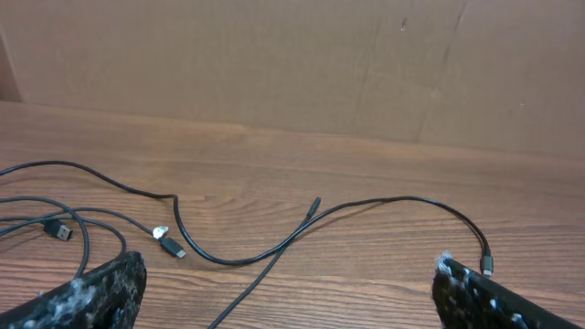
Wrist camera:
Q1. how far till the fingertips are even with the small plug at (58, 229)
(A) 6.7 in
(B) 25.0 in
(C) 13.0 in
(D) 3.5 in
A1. (A)

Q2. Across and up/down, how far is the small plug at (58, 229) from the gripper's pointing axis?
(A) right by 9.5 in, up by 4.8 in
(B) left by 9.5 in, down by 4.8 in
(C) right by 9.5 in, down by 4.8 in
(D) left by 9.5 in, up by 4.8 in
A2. (B)

